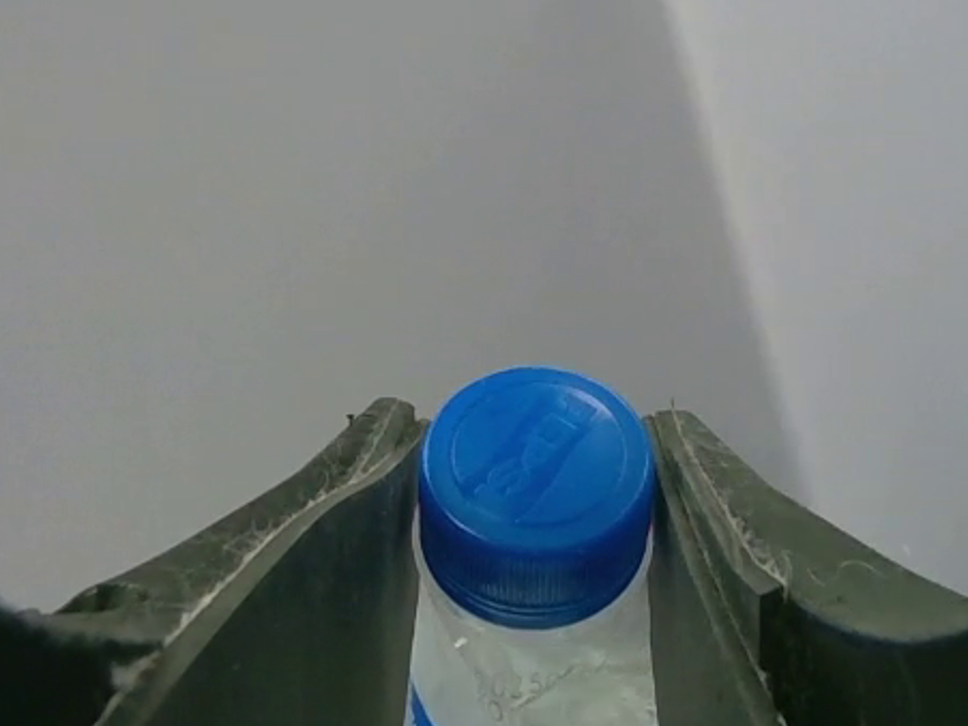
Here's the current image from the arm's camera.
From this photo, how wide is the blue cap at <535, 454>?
2.8 cm
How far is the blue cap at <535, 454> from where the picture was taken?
11.5 cm
